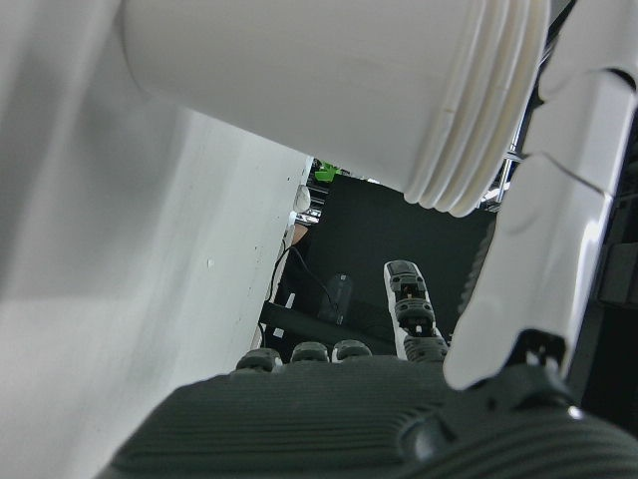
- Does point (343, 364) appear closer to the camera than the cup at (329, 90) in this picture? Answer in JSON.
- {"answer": true}
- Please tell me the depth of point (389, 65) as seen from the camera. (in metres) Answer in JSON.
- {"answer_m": 0.129}
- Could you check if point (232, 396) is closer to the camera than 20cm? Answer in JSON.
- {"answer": true}
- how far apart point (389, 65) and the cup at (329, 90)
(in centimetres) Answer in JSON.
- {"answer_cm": 1.9}
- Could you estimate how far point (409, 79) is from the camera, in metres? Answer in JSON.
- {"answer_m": 0.129}
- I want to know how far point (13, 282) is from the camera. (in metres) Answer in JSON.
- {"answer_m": 0.132}
